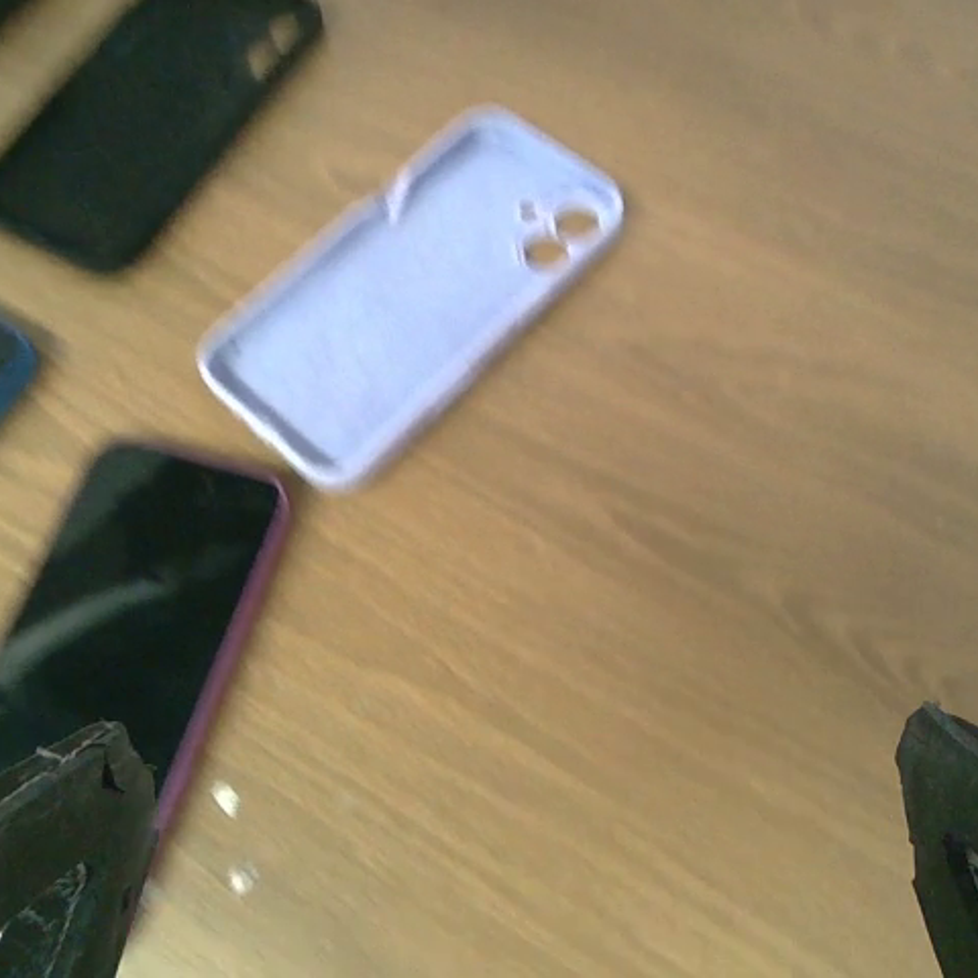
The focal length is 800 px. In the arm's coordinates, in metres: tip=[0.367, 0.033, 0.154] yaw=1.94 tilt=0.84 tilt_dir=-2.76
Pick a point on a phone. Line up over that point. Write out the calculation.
Phone: pixel (113, 614)
Where the gripper would land: (531, 793)
Offset right in the image ~ -0.128 m
Offset up in the image ~ 0.051 m
Image right, in the arm's axes = (cos(yaw), sin(yaw)) = (cos(1.94), sin(1.94)) = (-0.361, 0.933)
Image up, in the arm's axes = (-sin(yaw), cos(yaw)) = (-0.933, -0.361)
Move = offset right * image right + offset up * image up = -0.128 * (-0.361, 0.933) + 0.051 * (-0.933, -0.361) = (-0.001, -0.138) m
Target = tip + move = (0.367, 0.033) + (-0.001, -0.138) = (0.366, -0.105) m
Length of the move = sqrt((-0.001)**2 + (-0.138)**2) = 0.138 m
Lined up to begin with (within 0.02 m)? 0.138 >= 0.02, so no
